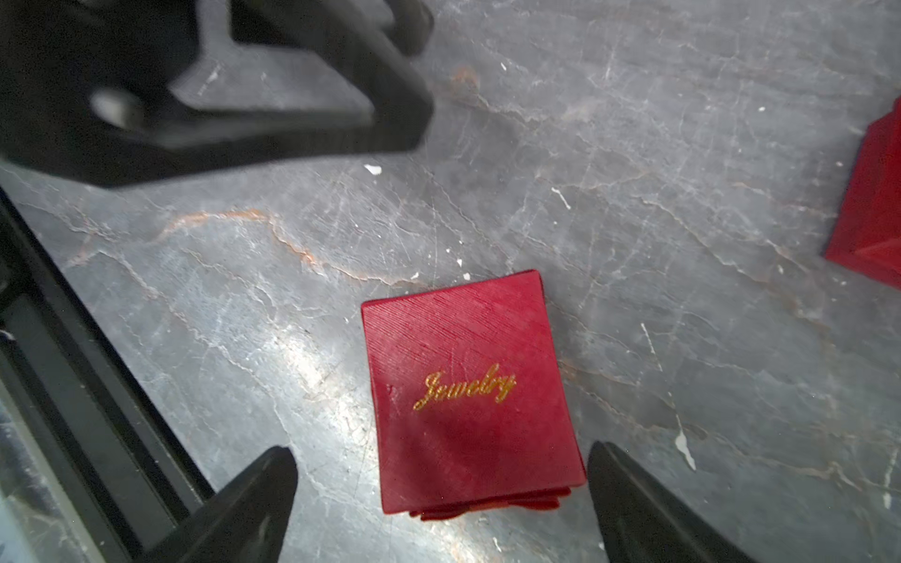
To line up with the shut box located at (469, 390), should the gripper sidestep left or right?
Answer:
Right
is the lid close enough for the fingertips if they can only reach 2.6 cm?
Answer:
No
